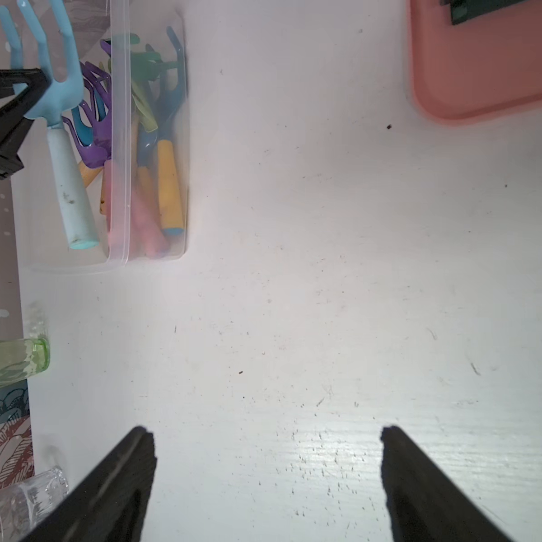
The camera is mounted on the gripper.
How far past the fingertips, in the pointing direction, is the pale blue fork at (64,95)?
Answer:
0.259 m
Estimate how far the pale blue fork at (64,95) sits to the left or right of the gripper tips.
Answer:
left by 0.187 m
